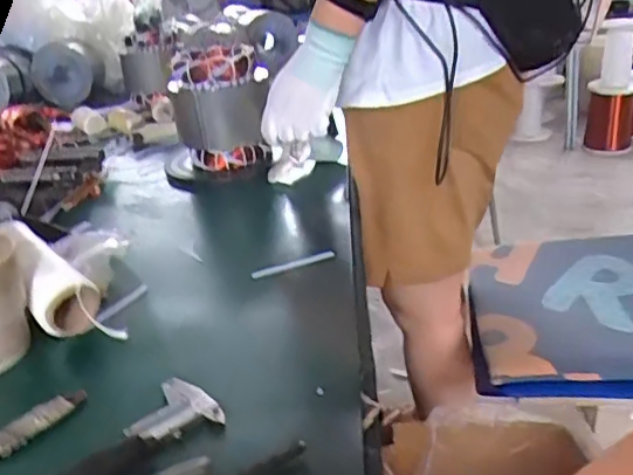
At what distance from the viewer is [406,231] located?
103.9 cm

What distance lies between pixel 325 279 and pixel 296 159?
0.28 meters

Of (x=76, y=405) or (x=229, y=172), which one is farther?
(x=229, y=172)

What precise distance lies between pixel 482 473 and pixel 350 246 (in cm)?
41.4

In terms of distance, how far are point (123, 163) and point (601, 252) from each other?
1.00 m

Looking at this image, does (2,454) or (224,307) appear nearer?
(2,454)

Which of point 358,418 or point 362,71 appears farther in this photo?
point 362,71

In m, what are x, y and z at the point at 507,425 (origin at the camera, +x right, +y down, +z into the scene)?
(0.273, 0.269, 0.945)

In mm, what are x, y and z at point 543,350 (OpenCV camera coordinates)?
(377, 187, 1095)

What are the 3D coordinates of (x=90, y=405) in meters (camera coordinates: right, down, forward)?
(-0.193, 0.143, 0.563)

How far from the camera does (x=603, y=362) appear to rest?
1057 millimetres

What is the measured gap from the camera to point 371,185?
1.00 m

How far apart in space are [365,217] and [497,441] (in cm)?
38.6

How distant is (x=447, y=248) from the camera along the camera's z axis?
3.590 ft

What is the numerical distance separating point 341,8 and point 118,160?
0.62 m

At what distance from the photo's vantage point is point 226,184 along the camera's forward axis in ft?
3.46

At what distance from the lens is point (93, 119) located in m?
1.38

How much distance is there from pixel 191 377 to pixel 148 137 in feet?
2.71

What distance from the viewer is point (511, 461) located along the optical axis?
951mm

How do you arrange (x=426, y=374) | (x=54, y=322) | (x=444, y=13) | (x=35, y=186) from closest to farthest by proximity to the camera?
(x=54, y=322) < (x=444, y=13) < (x=35, y=186) < (x=426, y=374)

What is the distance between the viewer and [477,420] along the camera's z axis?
0.95 metres

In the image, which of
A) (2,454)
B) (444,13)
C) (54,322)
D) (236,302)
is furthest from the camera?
(444,13)

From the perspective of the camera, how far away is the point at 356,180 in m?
1.03
